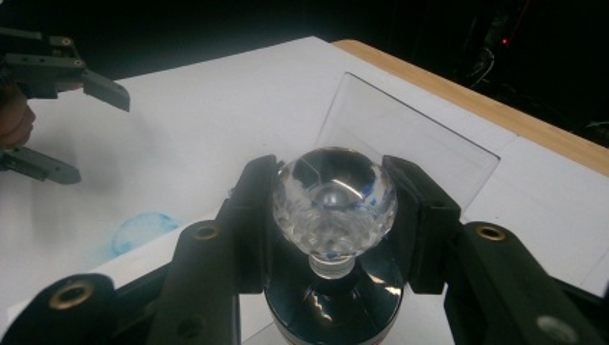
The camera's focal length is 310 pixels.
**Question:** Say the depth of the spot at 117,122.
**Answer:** 36.0 cm or so.

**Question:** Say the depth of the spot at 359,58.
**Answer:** 56.3 cm or so.

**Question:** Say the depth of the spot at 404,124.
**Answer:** 22.8 cm or so.

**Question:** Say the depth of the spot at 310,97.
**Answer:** 41.7 cm or so.

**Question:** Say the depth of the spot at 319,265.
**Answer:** 8.9 cm or so.

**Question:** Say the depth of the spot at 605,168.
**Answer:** 34.3 cm or so.

